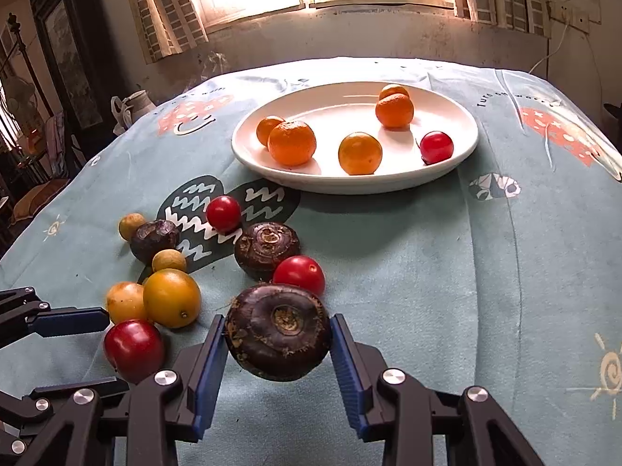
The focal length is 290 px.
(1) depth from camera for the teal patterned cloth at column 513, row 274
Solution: About 135 mm.
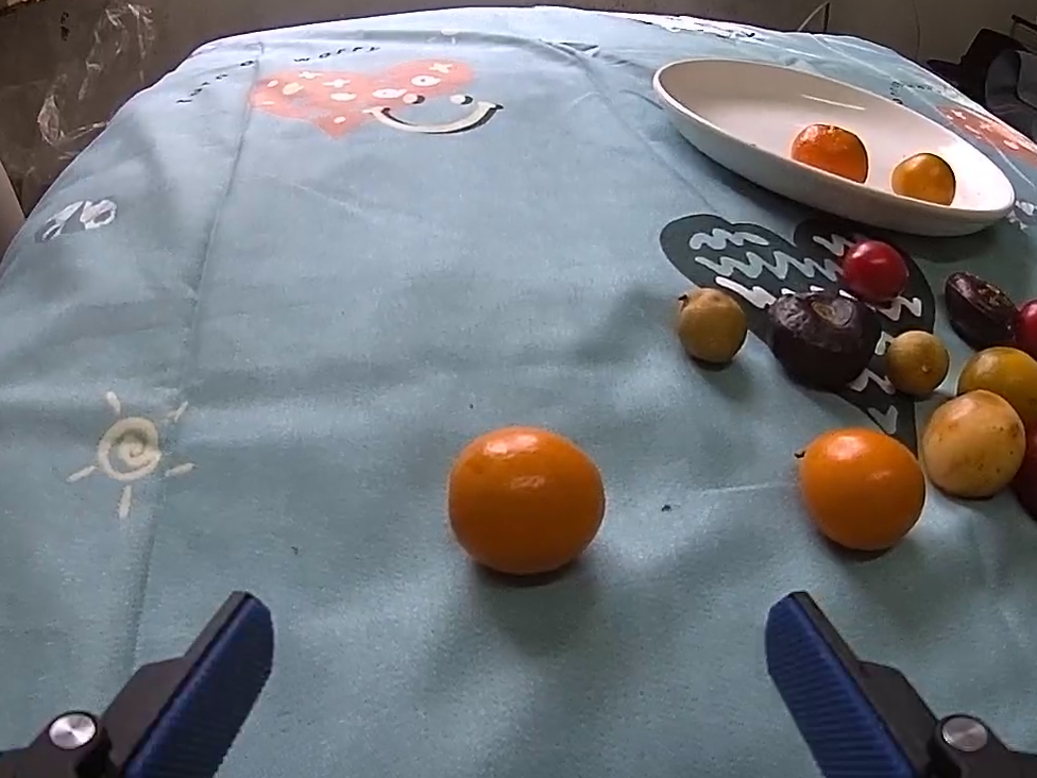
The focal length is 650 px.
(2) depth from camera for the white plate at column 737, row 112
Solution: About 420 mm.
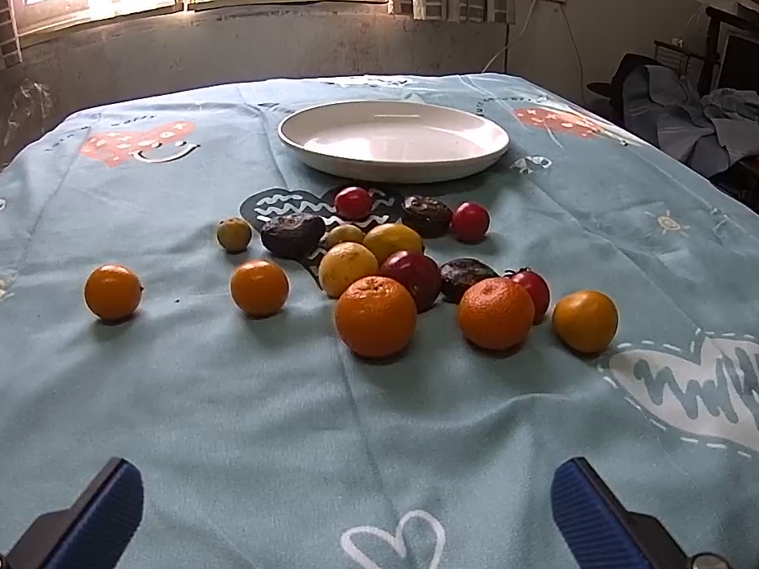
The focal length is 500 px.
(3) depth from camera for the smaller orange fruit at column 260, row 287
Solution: About 305 mm.
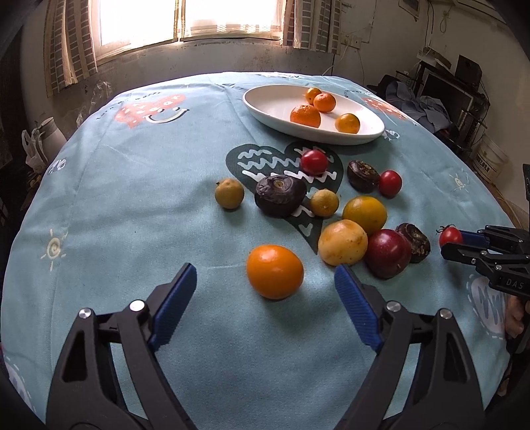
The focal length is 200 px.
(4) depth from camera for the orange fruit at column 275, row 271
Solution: About 119 mm.
